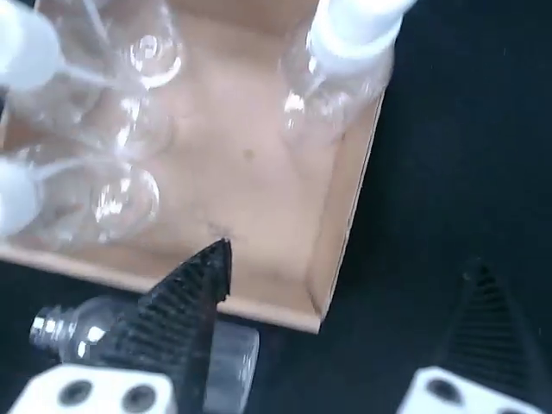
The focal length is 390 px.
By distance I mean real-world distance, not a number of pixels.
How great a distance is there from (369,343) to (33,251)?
6.92 inches

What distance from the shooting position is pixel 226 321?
0.720 ft

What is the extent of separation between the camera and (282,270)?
21.9 centimetres

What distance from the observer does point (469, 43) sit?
0.728 feet

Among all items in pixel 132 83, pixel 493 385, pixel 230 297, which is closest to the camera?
pixel 493 385

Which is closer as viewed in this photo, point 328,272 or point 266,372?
point 328,272

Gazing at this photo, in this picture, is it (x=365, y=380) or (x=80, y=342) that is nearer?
(x=80, y=342)

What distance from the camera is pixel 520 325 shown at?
0.09 m

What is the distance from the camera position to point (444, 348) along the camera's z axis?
3.36 inches

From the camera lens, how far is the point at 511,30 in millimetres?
222

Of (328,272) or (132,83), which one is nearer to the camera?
(328,272)

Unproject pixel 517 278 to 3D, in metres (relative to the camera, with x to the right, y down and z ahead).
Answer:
(0.138, 0.042, 0.221)

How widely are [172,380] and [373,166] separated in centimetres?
17.0

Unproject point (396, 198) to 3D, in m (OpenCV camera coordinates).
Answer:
(0.070, -0.002, 0.221)

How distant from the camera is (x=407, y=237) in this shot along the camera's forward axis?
221 millimetres

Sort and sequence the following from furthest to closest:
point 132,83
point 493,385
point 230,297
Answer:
point 132,83, point 230,297, point 493,385

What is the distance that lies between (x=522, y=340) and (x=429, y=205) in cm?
14.5

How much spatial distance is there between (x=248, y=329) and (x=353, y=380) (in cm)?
6.5

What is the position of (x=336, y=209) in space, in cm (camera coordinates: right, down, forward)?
(3.2, 0.3, 19.3)

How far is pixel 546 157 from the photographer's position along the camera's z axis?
0.22 m

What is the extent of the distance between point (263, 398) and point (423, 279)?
0.368 feet

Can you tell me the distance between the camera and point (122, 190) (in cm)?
21.6

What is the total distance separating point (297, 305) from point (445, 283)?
93 millimetres
